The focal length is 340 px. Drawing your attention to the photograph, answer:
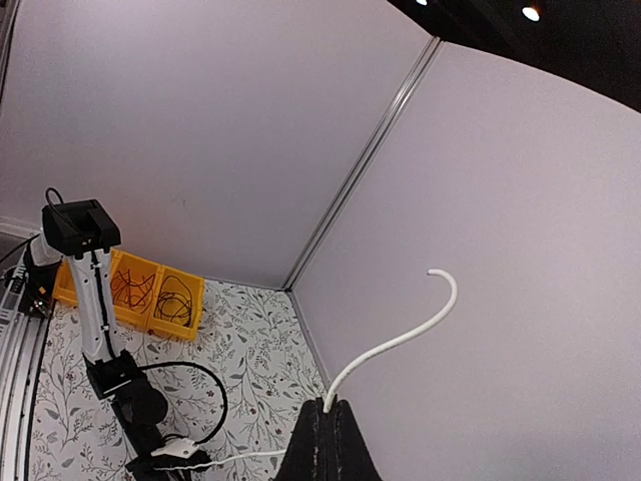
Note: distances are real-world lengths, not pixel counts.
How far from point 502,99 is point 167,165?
829mm

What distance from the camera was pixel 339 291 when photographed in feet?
3.204

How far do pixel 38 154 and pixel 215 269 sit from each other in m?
0.645

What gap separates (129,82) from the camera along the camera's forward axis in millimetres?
659

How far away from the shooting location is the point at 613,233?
1.356 ft

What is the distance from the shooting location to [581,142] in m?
0.481

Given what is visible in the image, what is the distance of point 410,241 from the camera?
796mm

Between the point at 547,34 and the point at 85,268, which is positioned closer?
the point at 85,268

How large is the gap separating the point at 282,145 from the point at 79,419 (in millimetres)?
809

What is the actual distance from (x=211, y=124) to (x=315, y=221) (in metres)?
0.454

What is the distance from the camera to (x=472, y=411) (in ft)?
1.807

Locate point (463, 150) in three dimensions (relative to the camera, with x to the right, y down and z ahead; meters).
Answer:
(0.322, -0.200, 0.717)

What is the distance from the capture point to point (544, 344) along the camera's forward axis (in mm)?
477

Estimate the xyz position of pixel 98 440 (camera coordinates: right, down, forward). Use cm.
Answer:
(-40.7, 36.8, 45.6)

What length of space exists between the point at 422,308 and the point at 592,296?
37.0 centimetres

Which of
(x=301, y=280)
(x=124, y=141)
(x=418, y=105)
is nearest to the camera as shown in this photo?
(x=124, y=141)

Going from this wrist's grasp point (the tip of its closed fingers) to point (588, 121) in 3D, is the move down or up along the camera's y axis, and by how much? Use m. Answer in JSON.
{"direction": "up", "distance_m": 0.266}

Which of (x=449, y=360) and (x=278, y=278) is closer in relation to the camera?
(x=449, y=360)

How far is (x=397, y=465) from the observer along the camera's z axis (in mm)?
645

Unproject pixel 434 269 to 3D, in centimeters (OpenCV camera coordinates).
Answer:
(24.6, 6.7, 72.0)

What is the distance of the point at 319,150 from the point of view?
0.945 metres

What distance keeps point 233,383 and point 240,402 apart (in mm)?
53

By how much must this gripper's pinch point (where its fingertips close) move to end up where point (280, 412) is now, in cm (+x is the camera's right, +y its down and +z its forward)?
(-9.8, 36.0, 64.3)

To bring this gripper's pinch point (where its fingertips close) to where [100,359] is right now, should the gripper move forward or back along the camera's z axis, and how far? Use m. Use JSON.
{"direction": "forward", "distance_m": 0.329}

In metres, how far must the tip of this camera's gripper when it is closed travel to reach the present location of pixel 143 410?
0.436

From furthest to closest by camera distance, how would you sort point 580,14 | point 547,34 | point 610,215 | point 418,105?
point 547,34
point 580,14
point 418,105
point 610,215

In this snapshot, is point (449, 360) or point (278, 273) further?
point (278, 273)
